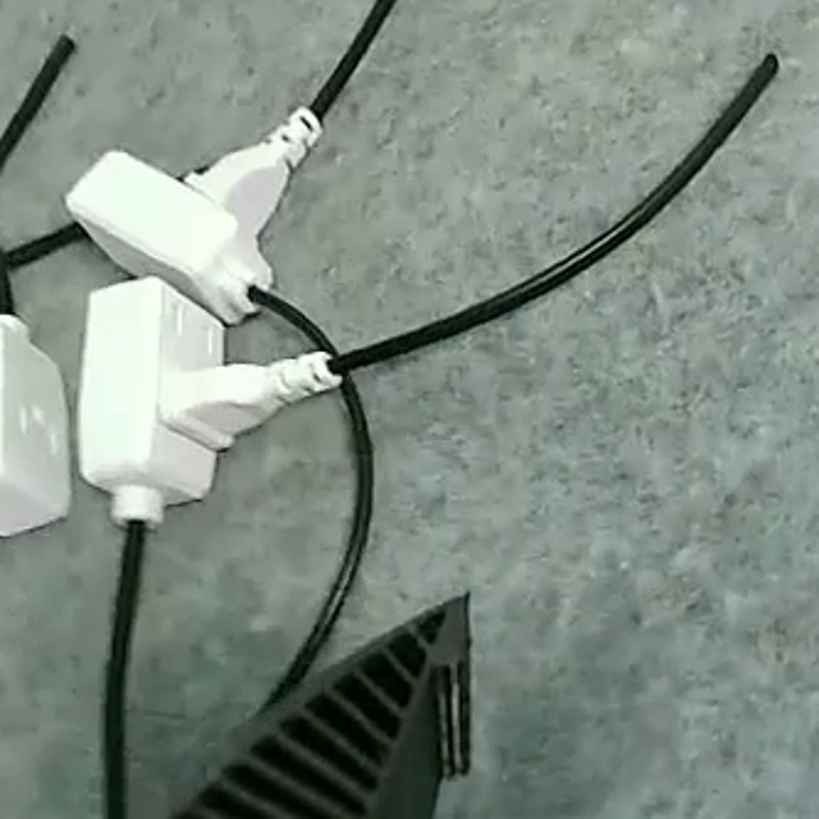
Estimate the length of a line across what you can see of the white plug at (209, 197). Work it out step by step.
Actual size ≈ 4.3 cm
Opposite edges: (99, 162), (269, 217)
Size in the image = √((269 - 99)² + (217 - 162)²) = 179 px
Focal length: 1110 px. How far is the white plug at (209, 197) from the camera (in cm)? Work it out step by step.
Distance from the camera = focal length × actual size / size in the image = 1110 × 4.3 / 179 = 26.7 cm
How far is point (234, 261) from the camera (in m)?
0.27
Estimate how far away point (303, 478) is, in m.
0.25
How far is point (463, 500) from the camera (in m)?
0.23
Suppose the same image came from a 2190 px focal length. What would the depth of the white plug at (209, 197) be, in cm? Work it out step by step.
Distance from the camera = focal length × actual size / size in the image = 2190 × 4.3 / 179 = 52.6 cm
